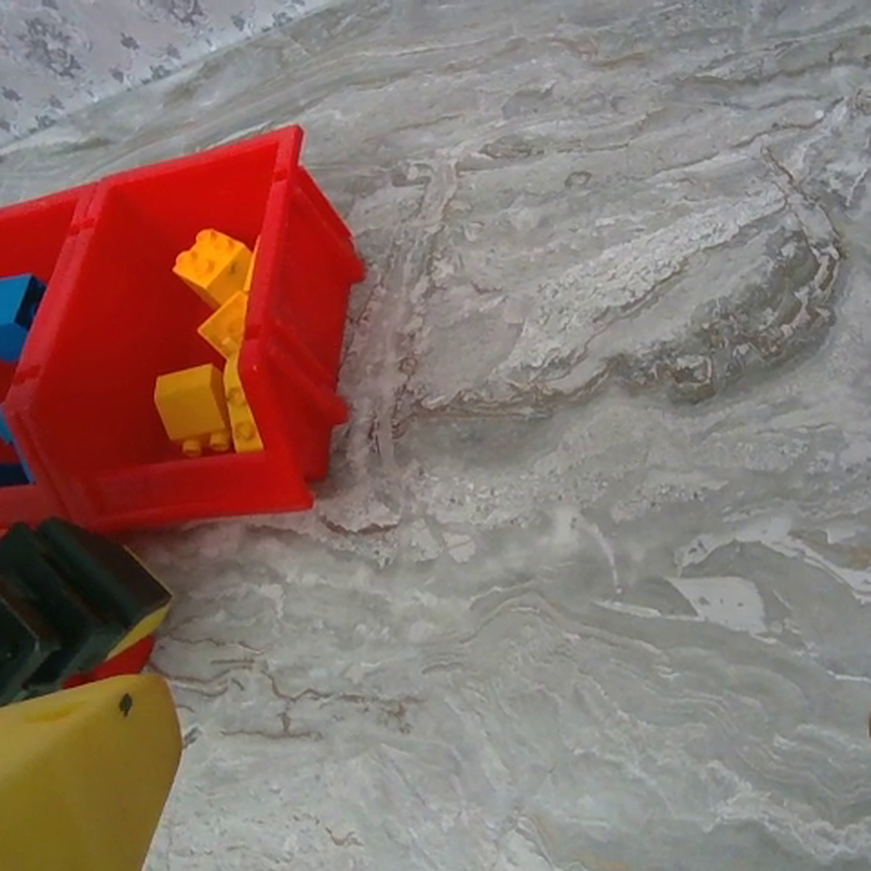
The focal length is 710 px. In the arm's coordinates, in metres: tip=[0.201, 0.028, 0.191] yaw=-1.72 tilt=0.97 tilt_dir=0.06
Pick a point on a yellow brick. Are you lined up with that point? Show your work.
Yellow brick: pixel (215, 267)
Spot straight below the gripper: (677, 772)
Error right in the image: about -0.202 m
Error up in the image: about 0.244 m
Image right, in the arm's axes = (cos(yaw), sin(yaw)) = (cos(-1.72), sin(-1.72)) = (-0.149, -0.989)
Image up, in the arm's axes = (-sin(yaw), cos(yaw)) = (0.989, -0.149)
Move = error right * image right + error up * image up = -0.202 * (-0.149, -0.989) + 0.244 * (0.989, -0.149) = (0.271, 0.163) m
New position = tip + move = (0.201, 0.028) + (0.271, 0.163) = (0.472, 0.191) m
Distance to move = sqrt(0.271^2 + 0.163^2) = 0.316 m
Lined up (within 0.02 m)? 0.316 >= 0.02, so no
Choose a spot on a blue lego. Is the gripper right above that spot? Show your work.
Blue lego: pixel (0, 307)
Spot straight below the gripper: (677, 772)
Error right in the image: about -0.312 m
Error up in the image: about 0.226 m
Image right, in the arm's axes = (cos(yaw), sin(yaw)) = (cos(-1.72), sin(-1.72)) = (-0.149, -0.989)
Image up, in the arm's axes = (-sin(yaw), cos(yaw)) = (0.989, -0.149)
Move = error right * image right + error up * image up = -0.312 * (-0.149, -0.989) + 0.226 * (0.989, -0.149) = (0.270, 0.275) m
New position = tip + move = (0.201, 0.028) + (0.270, 0.275) = (0.471, 0.303) m
Distance to move = sqrt(0.270^2 + 0.275^2) = 0.385 m
Lined up (within 0.02 m)? 0.385 >= 0.02, so no
